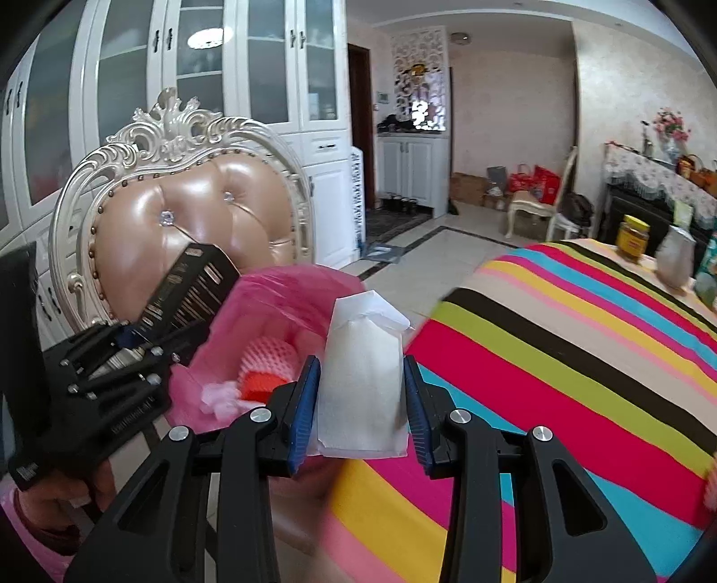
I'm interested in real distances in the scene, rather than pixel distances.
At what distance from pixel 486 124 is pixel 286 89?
3024mm

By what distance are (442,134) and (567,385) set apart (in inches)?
123.70

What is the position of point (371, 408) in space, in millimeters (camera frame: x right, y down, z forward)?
(4, 42, 97)

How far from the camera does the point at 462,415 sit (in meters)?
0.074

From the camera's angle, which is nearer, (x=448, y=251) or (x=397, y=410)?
(x=397, y=410)

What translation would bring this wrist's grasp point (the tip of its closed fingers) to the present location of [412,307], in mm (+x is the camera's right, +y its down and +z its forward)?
(297, 25, 1458)

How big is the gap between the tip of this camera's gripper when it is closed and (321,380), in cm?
2.7

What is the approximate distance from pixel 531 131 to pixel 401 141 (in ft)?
5.717

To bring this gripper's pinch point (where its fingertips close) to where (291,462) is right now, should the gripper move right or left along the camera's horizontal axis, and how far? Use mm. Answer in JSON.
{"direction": "left", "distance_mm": 20}

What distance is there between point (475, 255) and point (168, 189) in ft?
7.332

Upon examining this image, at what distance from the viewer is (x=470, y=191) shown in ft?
11.355

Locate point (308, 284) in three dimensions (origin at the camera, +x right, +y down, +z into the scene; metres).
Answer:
(-0.063, -0.015, 0.333)

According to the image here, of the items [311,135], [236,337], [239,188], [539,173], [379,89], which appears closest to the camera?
[236,337]

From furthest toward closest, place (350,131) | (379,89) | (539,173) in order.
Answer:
(379,89)
(539,173)
(350,131)

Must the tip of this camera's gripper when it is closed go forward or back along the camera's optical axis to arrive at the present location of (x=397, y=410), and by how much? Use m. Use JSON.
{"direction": "back", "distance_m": 0.029}

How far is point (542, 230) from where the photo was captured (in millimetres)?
2430

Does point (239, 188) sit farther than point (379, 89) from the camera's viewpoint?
No

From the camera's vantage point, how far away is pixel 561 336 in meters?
0.269

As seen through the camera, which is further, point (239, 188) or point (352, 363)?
point (239, 188)

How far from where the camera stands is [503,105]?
2615 mm

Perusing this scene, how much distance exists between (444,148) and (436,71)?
0.982m

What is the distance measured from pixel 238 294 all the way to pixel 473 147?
4.009 m

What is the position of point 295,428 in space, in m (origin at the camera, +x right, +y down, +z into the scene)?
(-0.019, 0.039, 0.074)

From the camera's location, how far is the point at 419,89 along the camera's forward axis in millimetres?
2556

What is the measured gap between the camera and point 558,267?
16.26 inches

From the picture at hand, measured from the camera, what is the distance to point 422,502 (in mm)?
146

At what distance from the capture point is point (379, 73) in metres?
2.520
